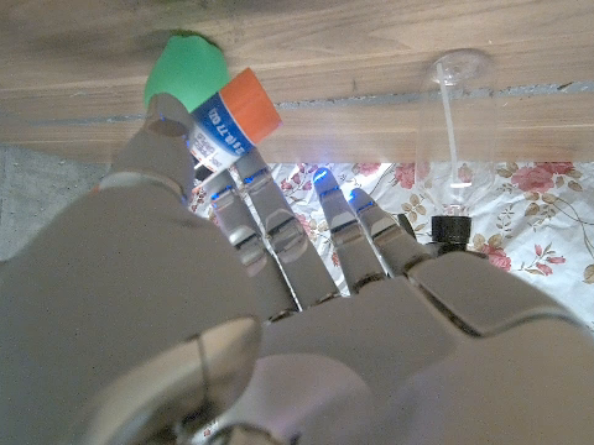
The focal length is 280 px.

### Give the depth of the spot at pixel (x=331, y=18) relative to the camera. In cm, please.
19.8

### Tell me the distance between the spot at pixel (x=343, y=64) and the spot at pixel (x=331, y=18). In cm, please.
5.3

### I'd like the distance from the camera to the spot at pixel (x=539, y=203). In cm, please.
43.7

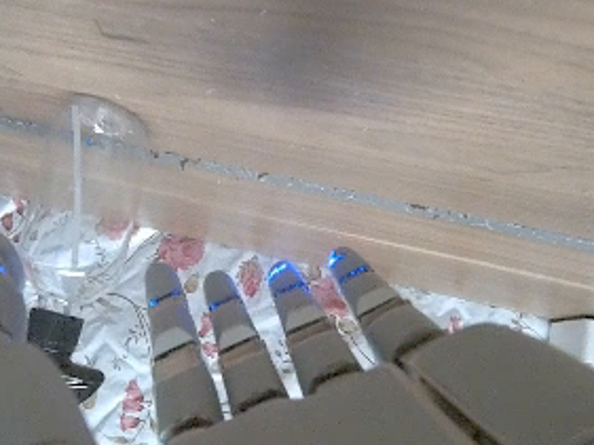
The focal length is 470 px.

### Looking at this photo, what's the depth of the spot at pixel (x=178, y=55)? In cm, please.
22.6

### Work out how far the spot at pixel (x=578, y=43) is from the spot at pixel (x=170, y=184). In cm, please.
31.3

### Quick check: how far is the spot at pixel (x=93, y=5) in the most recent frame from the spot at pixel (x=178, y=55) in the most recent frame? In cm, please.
4.0

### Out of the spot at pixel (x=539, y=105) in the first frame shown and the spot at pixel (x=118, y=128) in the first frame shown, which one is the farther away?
spot at pixel (x=118, y=128) in the first frame shown

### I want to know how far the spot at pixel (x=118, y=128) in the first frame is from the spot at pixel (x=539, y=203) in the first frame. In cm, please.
70.8

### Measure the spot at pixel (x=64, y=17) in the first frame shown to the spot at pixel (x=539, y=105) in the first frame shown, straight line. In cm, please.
43.6

